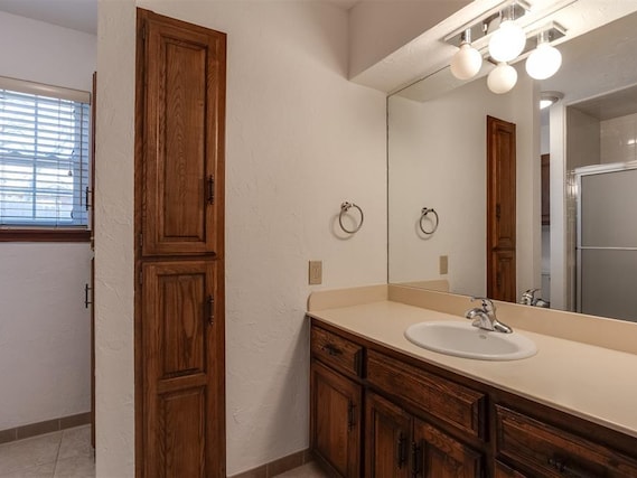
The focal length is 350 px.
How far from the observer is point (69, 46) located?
2.22 m

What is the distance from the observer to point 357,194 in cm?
205

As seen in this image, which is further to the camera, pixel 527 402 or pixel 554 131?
pixel 554 131

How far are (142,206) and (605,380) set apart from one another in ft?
5.50

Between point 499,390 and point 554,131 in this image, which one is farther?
point 554,131

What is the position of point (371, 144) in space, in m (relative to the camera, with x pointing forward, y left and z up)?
(2.09, -0.31, 0.56)

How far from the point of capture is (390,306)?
6.53 feet

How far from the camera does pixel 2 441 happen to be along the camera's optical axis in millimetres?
2050

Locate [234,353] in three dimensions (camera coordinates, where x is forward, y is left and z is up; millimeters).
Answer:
(1679, 400, -545)

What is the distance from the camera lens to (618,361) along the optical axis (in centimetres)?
111

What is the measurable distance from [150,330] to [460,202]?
1.63 m

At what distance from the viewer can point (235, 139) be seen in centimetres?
168

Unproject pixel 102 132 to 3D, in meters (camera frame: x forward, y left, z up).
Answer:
(1.40, 0.86, 0.42)

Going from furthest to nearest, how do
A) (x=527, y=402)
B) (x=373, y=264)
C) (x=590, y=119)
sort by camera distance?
(x=373, y=264)
(x=590, y=119)
(x=527, y=402)

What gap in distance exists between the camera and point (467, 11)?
1386 mm

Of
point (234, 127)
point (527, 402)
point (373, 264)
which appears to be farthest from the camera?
point (373, 264)

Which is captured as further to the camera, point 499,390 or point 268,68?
point 268,68

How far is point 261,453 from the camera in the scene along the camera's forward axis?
175cm

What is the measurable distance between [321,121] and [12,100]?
6.17 feet

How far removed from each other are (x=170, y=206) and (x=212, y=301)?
455 mm

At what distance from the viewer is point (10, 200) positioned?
7.02ft

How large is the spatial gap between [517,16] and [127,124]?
1622 millimetres

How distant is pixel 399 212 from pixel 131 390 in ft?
5.34
